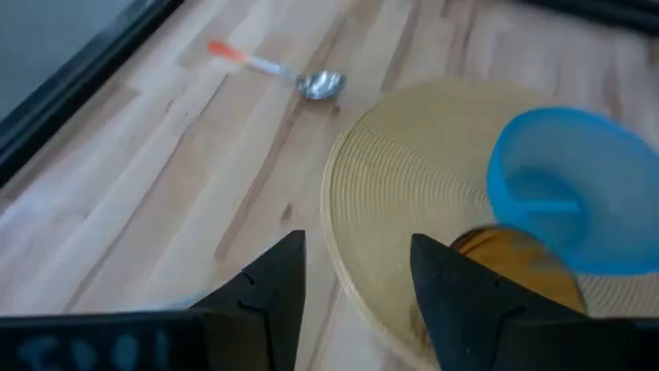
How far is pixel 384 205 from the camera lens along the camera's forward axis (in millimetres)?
345

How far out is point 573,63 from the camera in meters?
0.473

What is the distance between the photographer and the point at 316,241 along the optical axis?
12.77 inches

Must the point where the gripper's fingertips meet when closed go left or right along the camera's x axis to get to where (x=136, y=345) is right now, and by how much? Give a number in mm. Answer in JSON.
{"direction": "left", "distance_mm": 32}

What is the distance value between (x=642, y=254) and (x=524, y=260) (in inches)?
5.96

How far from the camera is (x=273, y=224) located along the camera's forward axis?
33.0 centimetres

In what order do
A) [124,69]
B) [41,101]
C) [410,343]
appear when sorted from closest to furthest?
[410,343] → [41,101] → [124,69]

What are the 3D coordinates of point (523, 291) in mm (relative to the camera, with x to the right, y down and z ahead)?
(39, 21, 68)

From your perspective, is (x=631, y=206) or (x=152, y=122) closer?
(x=631, y=206)

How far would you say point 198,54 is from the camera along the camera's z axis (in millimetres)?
436

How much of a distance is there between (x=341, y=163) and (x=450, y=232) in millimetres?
134

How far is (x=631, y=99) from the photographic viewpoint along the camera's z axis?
17.53 inches

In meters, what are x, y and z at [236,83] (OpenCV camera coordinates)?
(-0.120, -0.130, 0.414)

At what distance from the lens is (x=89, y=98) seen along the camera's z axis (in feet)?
1.272

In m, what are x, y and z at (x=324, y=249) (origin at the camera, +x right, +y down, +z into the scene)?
(-0.007, 0.059, 0.321)

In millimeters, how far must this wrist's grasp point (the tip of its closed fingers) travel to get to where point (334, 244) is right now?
215

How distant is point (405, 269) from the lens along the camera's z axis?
1.033 feet

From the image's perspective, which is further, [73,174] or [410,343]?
[73,174]

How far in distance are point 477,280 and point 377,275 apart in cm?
24.5

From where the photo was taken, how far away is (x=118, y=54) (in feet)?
1.349

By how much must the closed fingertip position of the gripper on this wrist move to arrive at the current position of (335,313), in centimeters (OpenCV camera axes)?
(-0.8, 9.1, 18.5)

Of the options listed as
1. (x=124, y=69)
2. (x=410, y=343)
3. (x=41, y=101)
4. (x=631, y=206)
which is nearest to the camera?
(x=410, y=343)

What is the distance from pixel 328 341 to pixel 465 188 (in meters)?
0.213

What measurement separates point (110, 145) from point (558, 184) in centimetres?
49.5

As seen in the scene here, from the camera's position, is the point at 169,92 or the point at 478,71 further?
the point at 478,71

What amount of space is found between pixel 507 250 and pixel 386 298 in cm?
11.9

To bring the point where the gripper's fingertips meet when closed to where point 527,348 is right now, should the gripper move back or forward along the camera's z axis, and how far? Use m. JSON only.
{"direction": "back", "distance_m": 0.056}
